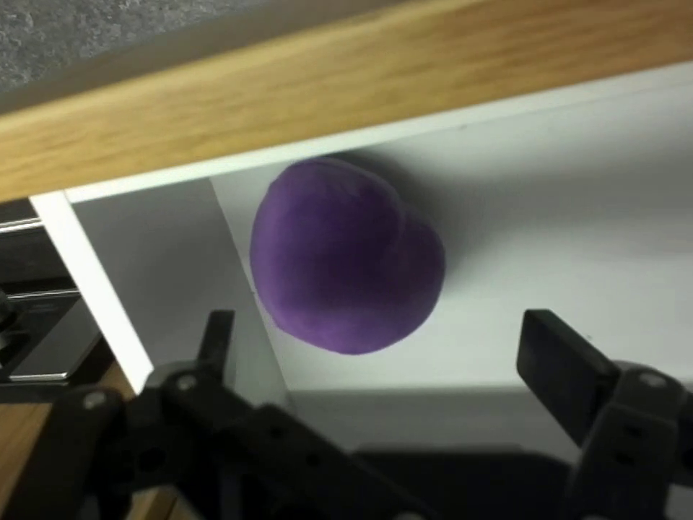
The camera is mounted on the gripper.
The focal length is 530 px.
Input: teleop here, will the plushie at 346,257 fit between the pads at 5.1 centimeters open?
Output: Nope.
